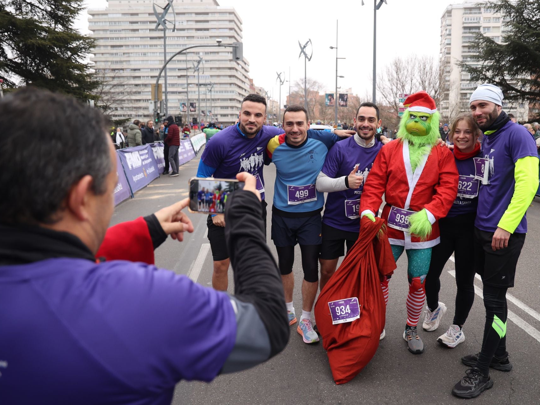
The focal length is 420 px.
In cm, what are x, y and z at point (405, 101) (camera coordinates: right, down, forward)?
(120, -89, 370)

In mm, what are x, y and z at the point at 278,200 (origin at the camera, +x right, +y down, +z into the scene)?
(84, -23, 4054)

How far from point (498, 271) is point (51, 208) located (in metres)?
3.04

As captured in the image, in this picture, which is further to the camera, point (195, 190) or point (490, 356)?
point (490, 356)

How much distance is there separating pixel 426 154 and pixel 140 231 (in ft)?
8.79

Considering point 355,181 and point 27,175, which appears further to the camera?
point 355,181

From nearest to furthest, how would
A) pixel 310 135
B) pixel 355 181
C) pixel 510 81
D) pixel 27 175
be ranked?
1. pixel 27 175
2. pixel 355 181
3. pixel 310 135
4. pixel 510 81

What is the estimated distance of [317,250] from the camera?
3982 millimetres

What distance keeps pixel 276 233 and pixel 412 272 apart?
128cm

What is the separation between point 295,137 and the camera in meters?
3.89

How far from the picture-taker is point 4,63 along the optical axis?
79.8 ft

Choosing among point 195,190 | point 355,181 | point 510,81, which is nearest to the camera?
point 195,190

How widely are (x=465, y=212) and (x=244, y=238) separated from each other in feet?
9.49

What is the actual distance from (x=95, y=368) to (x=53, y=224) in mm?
314

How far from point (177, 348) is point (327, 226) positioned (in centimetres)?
314

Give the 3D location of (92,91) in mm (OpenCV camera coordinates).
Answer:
(-12641, -7944, 30472)

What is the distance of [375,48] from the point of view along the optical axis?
20655mm

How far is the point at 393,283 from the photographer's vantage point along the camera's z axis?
5209 millimetres

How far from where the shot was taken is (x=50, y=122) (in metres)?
0.88

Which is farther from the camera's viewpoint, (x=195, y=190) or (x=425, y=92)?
(x=425, y=92)

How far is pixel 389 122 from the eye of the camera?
4345 cm

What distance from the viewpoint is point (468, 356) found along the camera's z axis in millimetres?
3353

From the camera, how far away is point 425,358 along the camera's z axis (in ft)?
11.3
